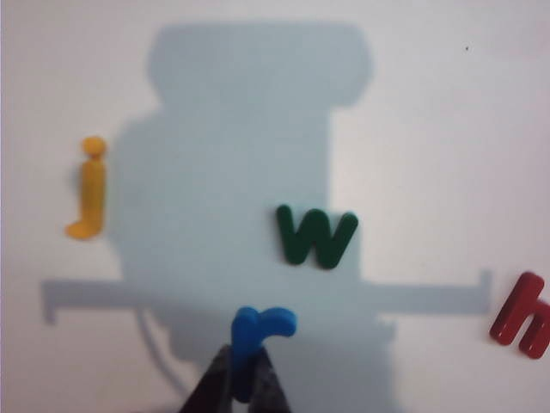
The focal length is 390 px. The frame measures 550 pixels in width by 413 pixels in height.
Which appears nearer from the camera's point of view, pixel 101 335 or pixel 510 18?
pixel 510 18

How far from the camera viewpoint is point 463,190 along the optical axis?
0.513 feet

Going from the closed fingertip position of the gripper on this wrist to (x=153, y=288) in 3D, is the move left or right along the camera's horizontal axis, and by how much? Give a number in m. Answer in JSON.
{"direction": "left", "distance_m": 0.045}

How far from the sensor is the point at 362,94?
6.00 inches

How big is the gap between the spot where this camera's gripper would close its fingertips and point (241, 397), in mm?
14

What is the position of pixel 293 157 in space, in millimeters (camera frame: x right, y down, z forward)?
(5, -19, 157)

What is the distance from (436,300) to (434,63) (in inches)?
3.73

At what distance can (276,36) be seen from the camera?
5.92 inches

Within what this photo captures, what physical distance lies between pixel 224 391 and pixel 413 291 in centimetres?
10.6

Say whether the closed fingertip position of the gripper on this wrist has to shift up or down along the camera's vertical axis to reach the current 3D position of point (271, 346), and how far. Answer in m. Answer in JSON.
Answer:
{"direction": "down", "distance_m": 0.023}

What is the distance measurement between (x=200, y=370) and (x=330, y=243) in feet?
0.262

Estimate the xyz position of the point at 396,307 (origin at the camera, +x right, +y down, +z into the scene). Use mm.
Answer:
(49, 43, 164)

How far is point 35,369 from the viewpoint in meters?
0.174

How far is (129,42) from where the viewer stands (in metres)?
0.152

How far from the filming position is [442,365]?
16.6cm

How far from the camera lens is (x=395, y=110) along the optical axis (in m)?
0.153

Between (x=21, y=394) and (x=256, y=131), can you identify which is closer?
(x=256, y=131)

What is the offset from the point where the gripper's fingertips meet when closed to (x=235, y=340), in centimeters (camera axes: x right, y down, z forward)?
(-0.2, -0.3, 0.3)

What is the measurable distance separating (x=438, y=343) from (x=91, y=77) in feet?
0.584

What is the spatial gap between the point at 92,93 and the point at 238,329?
0.376 ft

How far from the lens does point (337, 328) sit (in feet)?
0.544

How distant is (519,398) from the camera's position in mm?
167

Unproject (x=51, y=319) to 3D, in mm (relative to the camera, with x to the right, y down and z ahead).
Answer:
(-99, 50, 170)

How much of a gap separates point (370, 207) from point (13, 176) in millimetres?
147
